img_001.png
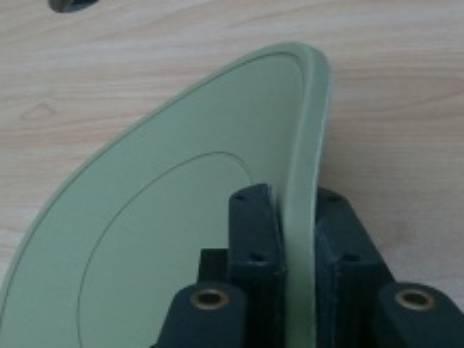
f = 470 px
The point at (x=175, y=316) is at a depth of 6.7 cm.
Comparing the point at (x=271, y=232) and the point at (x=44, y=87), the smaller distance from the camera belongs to the point at (x=271, y=232).
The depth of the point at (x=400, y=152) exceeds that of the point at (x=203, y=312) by 10.0 cm.
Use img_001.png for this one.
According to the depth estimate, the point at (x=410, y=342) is 5.9 cm from the camera.
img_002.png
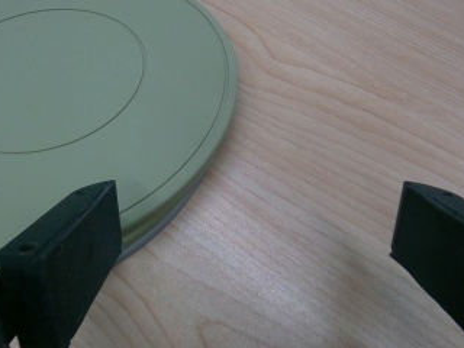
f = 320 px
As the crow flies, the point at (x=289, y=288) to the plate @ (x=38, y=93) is 11.2 cm.
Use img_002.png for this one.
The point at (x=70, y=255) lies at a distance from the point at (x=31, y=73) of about 8.7 cm.
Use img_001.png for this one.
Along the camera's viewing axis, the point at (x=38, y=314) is 18.0 cm out.
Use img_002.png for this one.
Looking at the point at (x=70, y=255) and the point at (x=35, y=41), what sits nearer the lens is the point at (x=70, y=255).
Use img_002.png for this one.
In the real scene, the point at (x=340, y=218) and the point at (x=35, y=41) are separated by 14.2 cm, point to point.
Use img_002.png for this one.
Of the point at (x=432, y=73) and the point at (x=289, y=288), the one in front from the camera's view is the point at (x=289, y=288).
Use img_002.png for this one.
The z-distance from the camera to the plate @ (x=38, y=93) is 11.2 cm.
